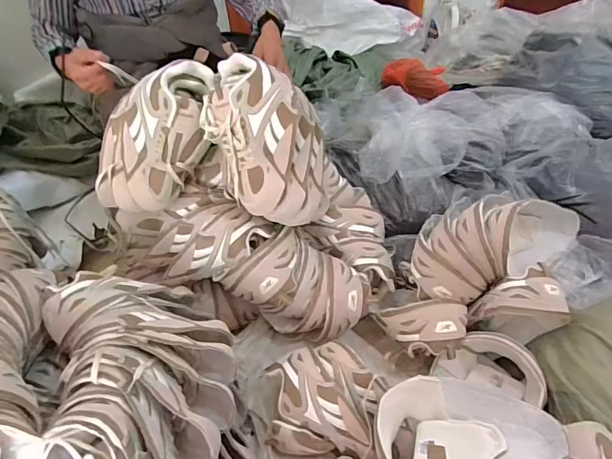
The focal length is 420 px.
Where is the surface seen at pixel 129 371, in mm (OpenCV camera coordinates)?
(-226, 182, 540)

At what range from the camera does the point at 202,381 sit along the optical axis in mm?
592

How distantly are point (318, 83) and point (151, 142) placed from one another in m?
0.853

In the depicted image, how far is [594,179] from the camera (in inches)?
38.99

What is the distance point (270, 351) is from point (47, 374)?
1.272 feet

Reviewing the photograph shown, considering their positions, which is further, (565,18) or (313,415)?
(565,18)

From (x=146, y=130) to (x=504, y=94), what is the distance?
0.985 m

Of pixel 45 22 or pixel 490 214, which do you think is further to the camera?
pixel 45 22

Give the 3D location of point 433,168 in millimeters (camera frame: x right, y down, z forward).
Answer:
(305, -145, 1004)

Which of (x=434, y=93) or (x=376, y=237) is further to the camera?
(x=434, y=93)

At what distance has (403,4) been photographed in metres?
1.879

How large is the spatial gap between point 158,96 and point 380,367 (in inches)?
24.95

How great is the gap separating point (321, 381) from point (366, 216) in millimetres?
369

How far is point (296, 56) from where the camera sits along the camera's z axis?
147.1cm

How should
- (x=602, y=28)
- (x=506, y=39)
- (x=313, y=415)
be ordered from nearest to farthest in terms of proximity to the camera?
(x=313, y=415) < (x=602, y=28) < (x=506, y=39)

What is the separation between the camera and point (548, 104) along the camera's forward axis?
46.64 inches

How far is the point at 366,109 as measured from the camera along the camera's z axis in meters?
1.241

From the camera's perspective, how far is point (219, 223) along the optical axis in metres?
0.750

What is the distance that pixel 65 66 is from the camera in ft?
2.626

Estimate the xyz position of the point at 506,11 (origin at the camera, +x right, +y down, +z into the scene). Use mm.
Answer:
(839, -910, 1758)

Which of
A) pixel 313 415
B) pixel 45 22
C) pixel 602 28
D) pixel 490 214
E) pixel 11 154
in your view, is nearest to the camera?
pixel 313 415

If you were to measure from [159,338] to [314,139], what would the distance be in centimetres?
40.6

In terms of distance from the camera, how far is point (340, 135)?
124.9 cm
